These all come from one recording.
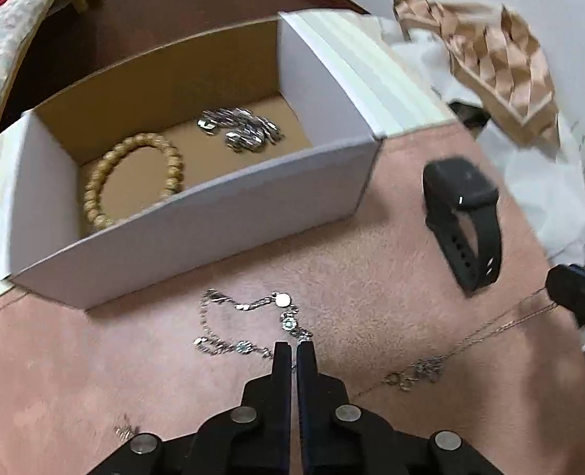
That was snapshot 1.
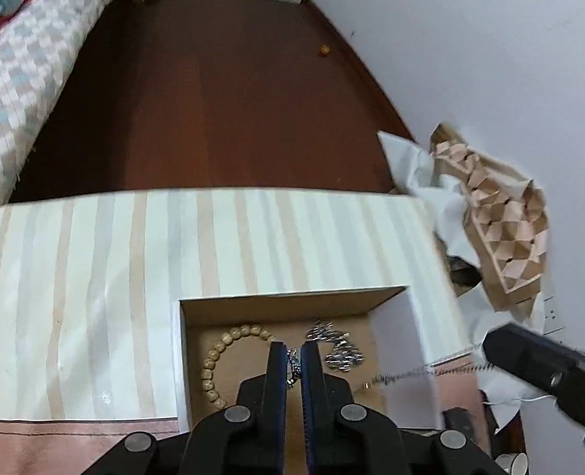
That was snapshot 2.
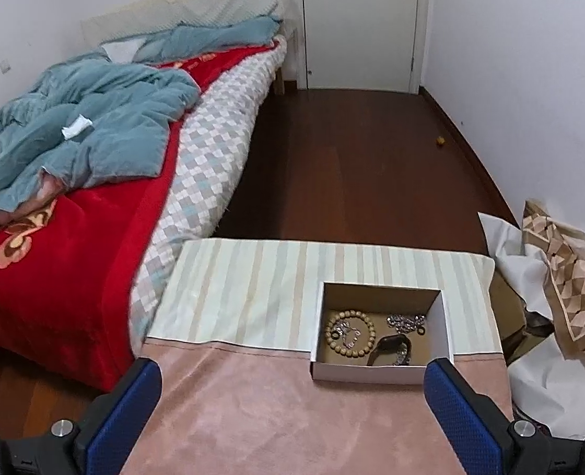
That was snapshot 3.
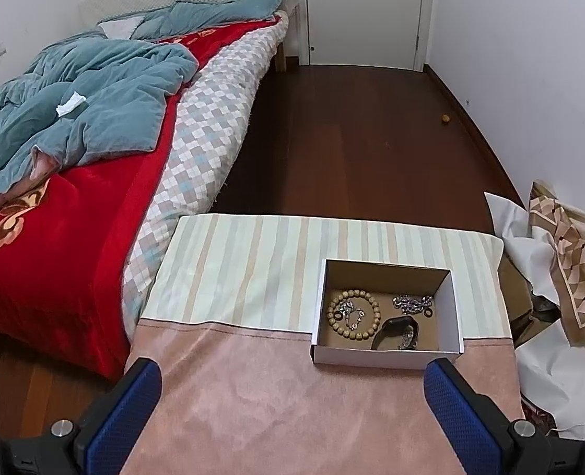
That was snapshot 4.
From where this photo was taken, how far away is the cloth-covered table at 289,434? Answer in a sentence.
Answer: I'd estimate 32.2 centimetres.
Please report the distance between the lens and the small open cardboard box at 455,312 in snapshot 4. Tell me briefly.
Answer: About 34.4 centimetres.
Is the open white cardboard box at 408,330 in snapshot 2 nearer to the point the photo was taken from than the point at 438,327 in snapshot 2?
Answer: Yes
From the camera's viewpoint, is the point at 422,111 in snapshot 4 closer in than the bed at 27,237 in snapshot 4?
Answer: No
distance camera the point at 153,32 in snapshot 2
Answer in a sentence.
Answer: It's about 117.9 centimetres away.
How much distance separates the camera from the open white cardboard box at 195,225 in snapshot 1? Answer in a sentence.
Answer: It's 12.8 centimetres away.
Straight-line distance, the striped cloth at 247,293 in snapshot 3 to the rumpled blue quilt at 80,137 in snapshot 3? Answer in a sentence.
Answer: It comes to 62.9 centimetres.
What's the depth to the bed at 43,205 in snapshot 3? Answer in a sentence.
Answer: It's 63.6 centimetres away.
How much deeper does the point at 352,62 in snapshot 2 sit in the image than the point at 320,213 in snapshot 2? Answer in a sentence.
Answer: I'd say 103.1 centimetres.
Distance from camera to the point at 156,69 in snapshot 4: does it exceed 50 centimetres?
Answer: Yes
